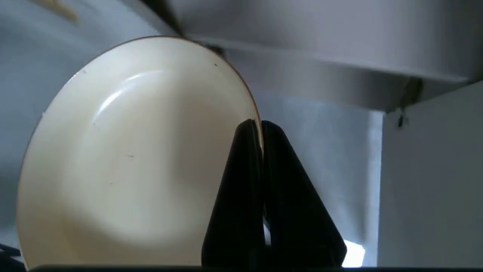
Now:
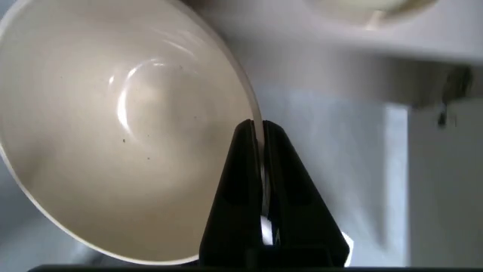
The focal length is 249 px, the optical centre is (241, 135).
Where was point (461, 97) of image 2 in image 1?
[416, 102]
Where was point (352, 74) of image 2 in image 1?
[333, 81]
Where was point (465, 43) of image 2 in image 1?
[386, 59]
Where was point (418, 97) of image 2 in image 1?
[391, 102]
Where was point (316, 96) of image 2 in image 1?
[302, 100]
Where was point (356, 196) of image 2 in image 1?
[341, 192]
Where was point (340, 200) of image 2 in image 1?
[326, 195]
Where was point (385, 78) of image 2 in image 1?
[362, 86]
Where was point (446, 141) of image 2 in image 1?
[403, 141]
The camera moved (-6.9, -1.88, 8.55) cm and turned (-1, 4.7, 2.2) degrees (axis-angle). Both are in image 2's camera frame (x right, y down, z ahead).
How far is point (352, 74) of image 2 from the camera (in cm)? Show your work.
In image 1: (333, 81)
Lens distortion: small
With the camera's turn undone = (333, 81) rotated by (1, -4.7, -2.2) degrees = (309, 75)
Disparity in x = 309 - 352 = -43 px
Pixels from centre = 309 - 241 = 68 px
Depth = (focal length × move right - pixels from centre × move ahead) / disparity = (249 × (-6.9) - 68 × 8.55) / (-43) = (-1718.1 - 581.4) / (-43) = -2299.5 / (-43) = 53.5 cm
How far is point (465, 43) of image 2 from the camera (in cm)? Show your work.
In image 1: (386, 59)
Lens distortion: small
With the camera's turn undone = (386, 59) rotated by (1, -4.7, -2.2) degrees = (358, 53)
Disparity in x = 358 - 465 = -107 px
Pixels from centre = 358 - 241 = 117 px
Depth = (focal length × move right - pixels from centre × move ahead) / disparity = (249 × (-6.9) - 117 × 8.55) / (-107) = (-1718.1 - 1000.35) / (-107) = -2718.45 / (-107) = 25.4 cm
